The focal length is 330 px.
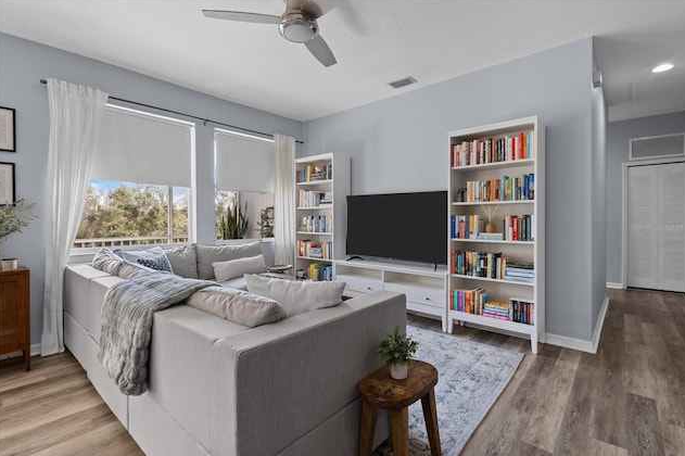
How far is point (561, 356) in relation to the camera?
275 centimetres

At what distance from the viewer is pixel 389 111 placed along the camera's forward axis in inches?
168

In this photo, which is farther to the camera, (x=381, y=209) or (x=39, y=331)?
(x=381, y=209)

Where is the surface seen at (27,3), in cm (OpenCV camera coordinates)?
(-225, -160, 238)

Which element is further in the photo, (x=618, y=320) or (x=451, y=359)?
(x=618, y=320)

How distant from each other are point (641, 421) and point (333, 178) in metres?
3.62

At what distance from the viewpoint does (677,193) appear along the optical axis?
15.7ft

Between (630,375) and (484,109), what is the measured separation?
2.62m

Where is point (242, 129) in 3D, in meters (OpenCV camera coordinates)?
(-1.33, -1.31, 4.43)

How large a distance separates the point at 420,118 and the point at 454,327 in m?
2.40

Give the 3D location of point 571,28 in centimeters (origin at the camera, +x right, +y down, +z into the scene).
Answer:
(187, -163, 270)

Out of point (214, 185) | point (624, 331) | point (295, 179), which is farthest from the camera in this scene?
point (295, 179)

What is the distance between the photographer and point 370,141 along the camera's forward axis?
4.47 meters

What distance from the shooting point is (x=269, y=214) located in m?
4.99

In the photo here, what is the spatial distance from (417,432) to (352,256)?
2.85m

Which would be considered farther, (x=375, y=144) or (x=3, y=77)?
(x=375, y=144)

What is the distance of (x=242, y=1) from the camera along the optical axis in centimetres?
235

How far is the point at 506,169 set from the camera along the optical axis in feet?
10.7

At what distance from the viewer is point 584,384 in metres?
2.28

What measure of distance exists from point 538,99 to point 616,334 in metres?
2.40

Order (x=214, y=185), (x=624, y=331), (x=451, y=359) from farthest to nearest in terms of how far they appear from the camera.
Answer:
(x=214, y=185), (x=624, y=331), (x=451, y=359)

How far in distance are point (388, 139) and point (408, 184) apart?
0.67 metres

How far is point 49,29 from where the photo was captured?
2701mm
